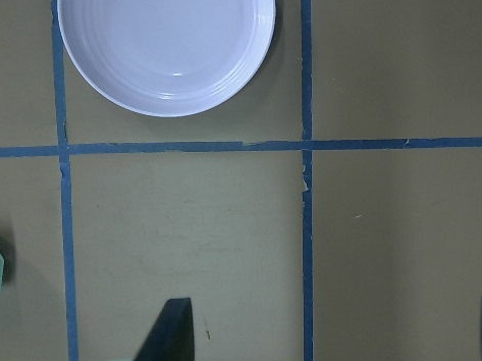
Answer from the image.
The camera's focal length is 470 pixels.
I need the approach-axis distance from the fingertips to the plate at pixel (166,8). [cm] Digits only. 32.1
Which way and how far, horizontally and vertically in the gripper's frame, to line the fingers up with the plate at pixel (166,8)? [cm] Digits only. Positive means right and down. -14.1, -15.1
